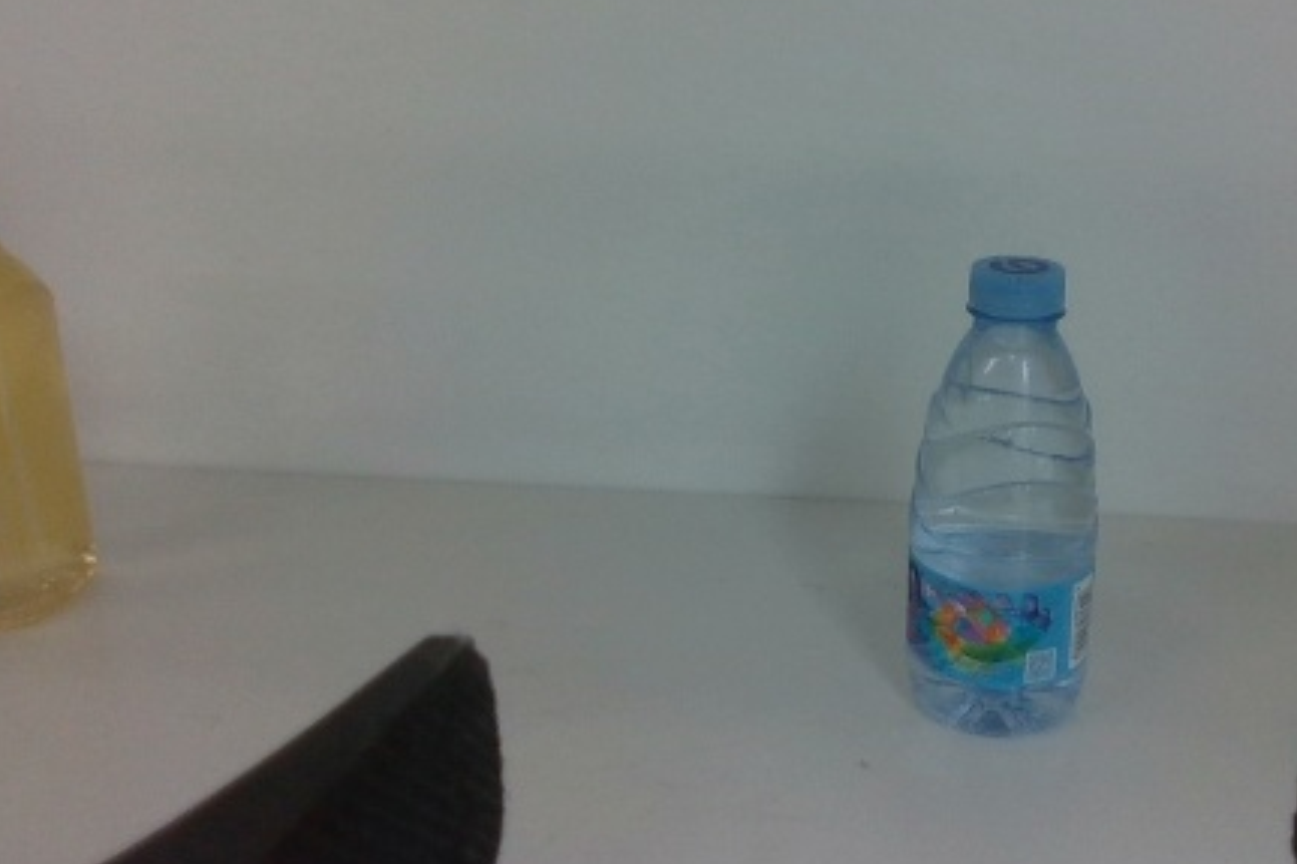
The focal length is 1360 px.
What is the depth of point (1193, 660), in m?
0.54
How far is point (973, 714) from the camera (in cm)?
48.0
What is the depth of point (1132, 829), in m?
0.44
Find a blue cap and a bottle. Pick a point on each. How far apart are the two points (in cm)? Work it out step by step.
Blue cap: at (1015, 284), depth ≈ 43.8 cm
Bottle: at (1003, 522), depth ≈ 45.9 cm
Difference in the image plane ≈ 7.9 cm
Depth difference = 45.9 − 43.8 = 2.1 cm
Total distance = √(difference in the image plane² + depth difference²) = √(7.9² + 2.1²) = 8.2 cm
